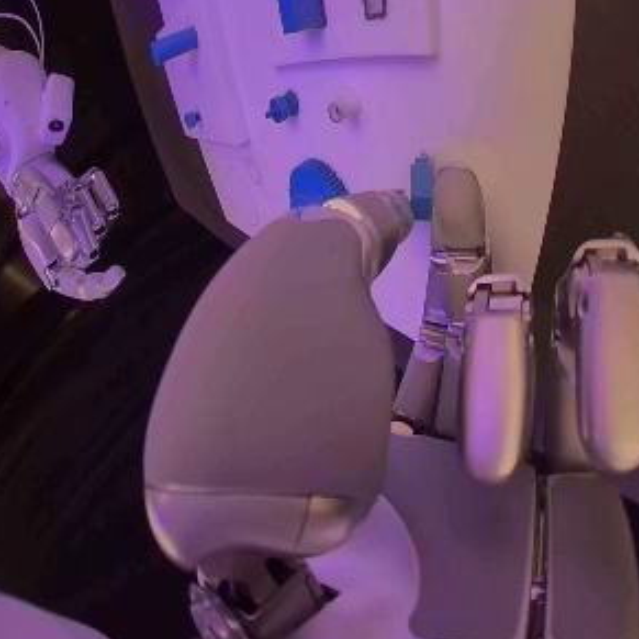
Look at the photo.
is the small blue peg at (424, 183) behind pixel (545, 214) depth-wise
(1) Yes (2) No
1

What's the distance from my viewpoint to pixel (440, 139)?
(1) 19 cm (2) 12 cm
2

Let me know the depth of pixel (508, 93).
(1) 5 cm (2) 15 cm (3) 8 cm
3

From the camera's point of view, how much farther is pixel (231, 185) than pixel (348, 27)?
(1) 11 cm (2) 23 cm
2

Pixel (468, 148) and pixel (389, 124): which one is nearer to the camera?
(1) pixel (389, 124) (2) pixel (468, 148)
2

